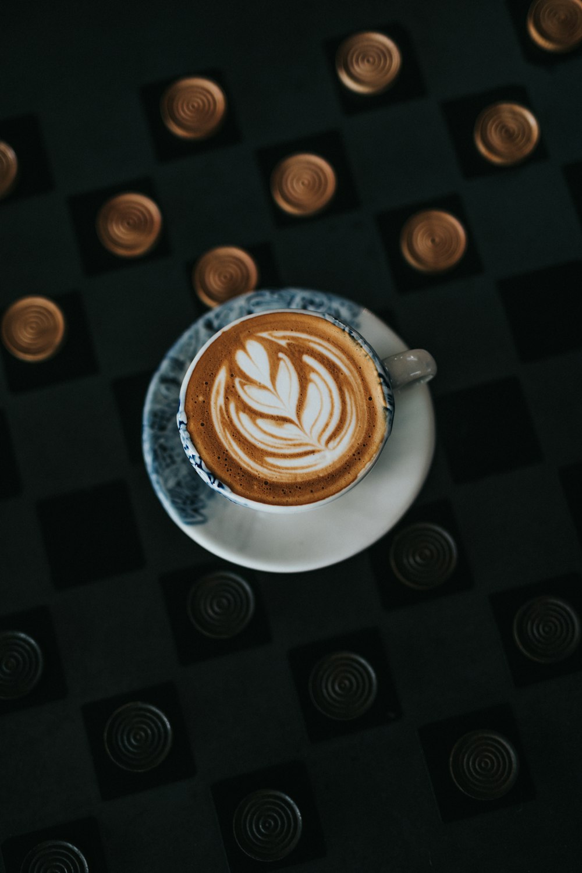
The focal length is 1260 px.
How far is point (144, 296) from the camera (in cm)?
66.4
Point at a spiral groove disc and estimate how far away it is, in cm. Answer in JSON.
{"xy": [267, 825], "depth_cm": 61.9}
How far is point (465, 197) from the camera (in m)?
0.672
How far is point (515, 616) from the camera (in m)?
0.637
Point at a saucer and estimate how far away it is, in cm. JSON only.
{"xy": [290, 529], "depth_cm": 59.4}
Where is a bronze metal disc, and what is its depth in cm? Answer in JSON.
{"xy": [367, 62], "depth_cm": 67.8}
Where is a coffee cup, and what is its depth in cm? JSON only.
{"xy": [290, 408], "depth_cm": 57.2}
